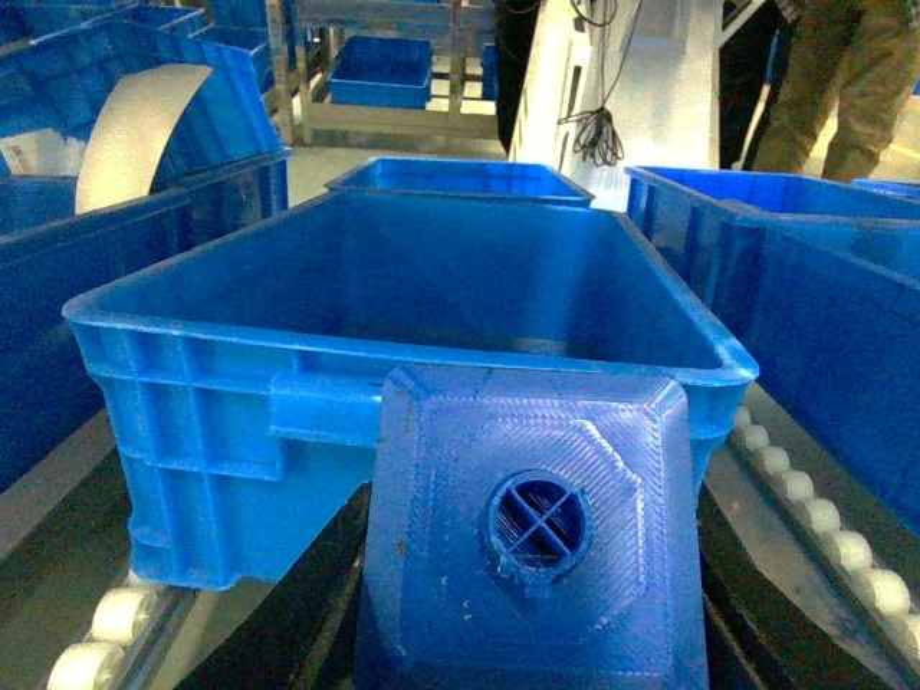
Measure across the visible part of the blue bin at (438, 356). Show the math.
Actual size ≈ 32.0 cm
Endpoints: (115, 428), (696, 300)
Apparent size = √((696 − 115)² + (428 − 300)²) = 595 px
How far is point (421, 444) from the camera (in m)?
0.071
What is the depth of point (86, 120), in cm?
63.1
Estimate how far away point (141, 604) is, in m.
0.319
